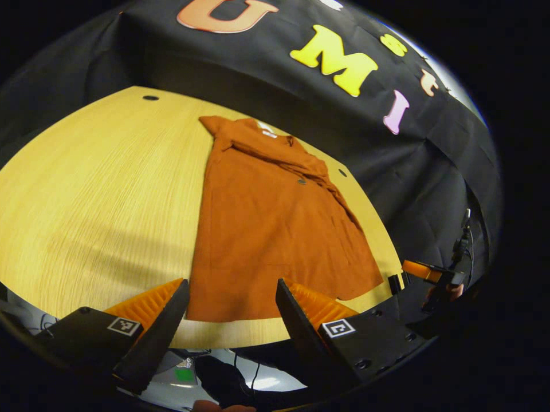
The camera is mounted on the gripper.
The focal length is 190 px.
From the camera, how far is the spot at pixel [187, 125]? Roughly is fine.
354 millimeters from the camera.

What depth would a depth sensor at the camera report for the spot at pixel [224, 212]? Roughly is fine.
I'd estimate 248 millimeters.

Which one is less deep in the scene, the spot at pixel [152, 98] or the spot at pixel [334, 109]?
The spot at pixel [152, 98] is the nearer one.

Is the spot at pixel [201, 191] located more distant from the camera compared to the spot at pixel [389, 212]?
No.

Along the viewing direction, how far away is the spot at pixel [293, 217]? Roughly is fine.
I'd estimate 337 millimeters.

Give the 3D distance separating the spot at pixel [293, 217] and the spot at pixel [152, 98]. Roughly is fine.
Looks like 542 millimeters.

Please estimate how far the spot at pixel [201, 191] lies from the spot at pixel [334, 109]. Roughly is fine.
They're about 639 millimeters apart.

